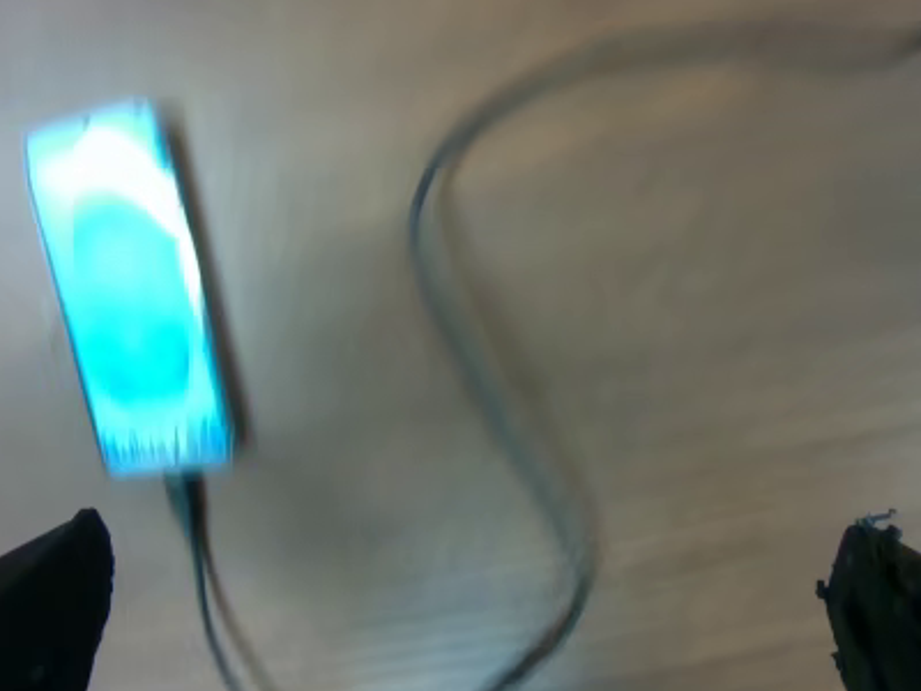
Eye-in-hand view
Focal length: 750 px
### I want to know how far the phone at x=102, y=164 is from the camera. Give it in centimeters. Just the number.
30.2

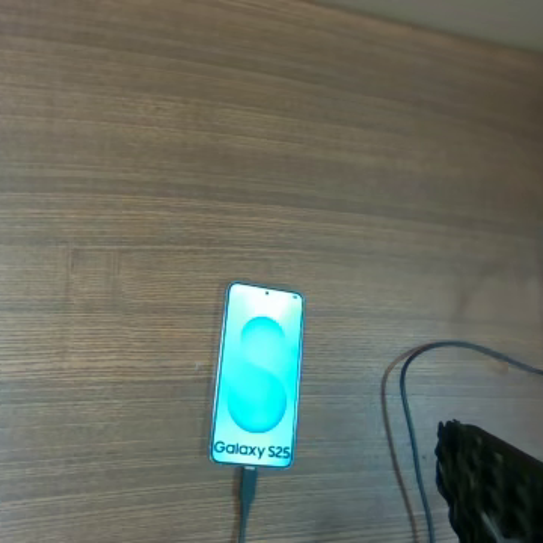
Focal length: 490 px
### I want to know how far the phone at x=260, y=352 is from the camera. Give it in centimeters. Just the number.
40.7

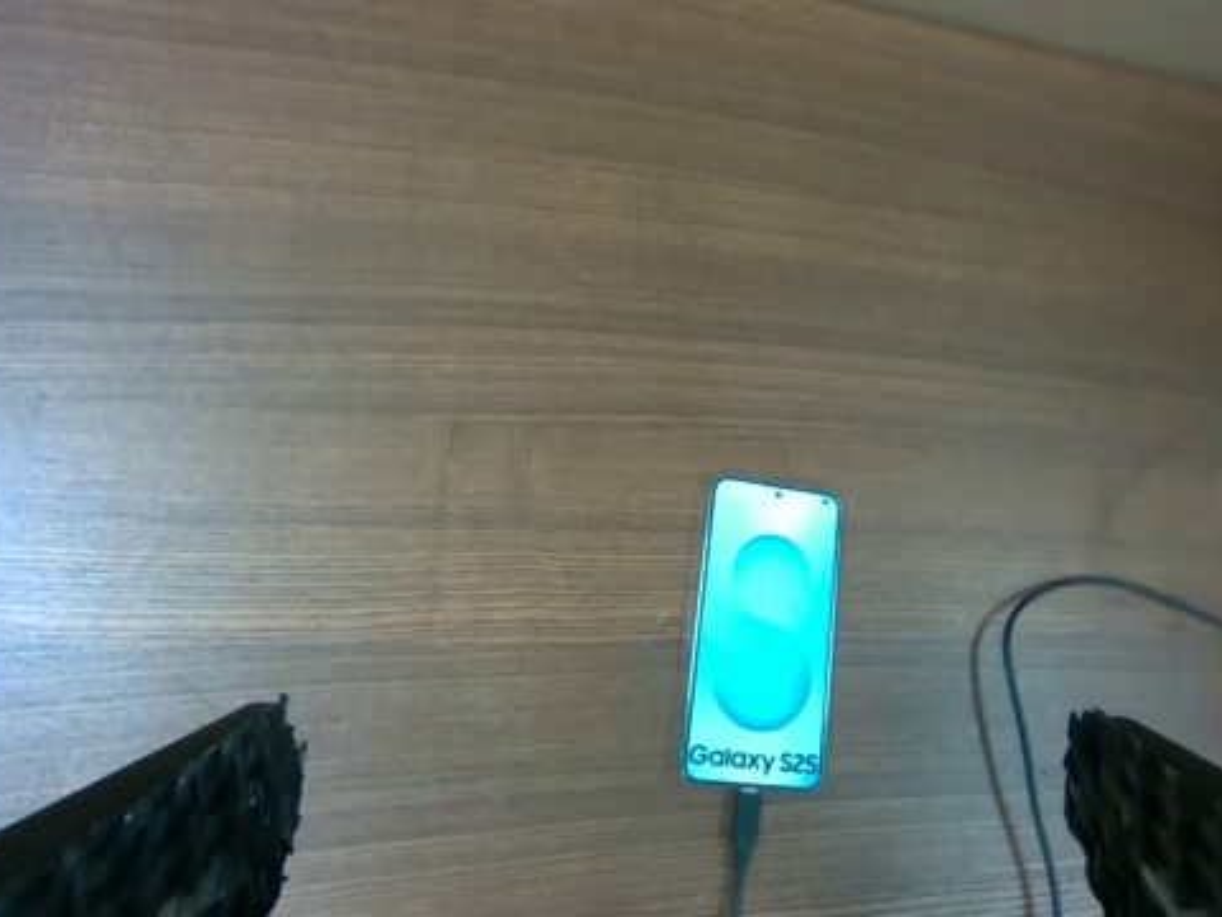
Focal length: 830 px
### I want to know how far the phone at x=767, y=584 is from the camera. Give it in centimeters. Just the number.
41.0

